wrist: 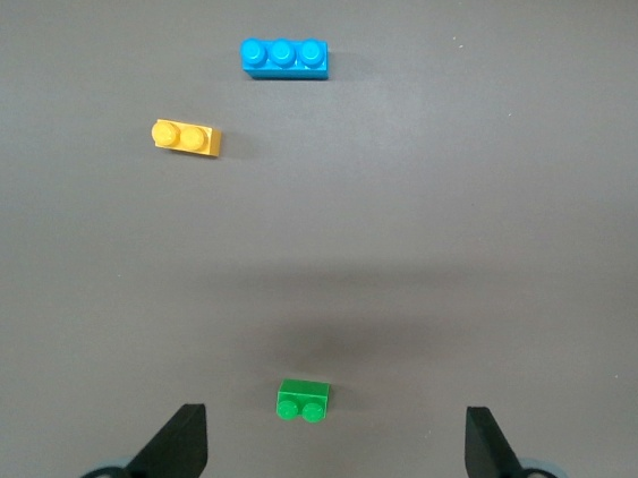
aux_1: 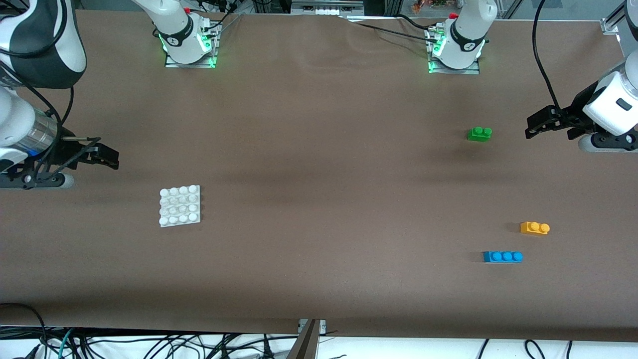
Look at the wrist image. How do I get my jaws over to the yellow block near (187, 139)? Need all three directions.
Left: 189 millimeters, up: 155 millimeters, forward: 337 millimeters
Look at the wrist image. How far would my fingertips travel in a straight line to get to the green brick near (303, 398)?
422 millimeters
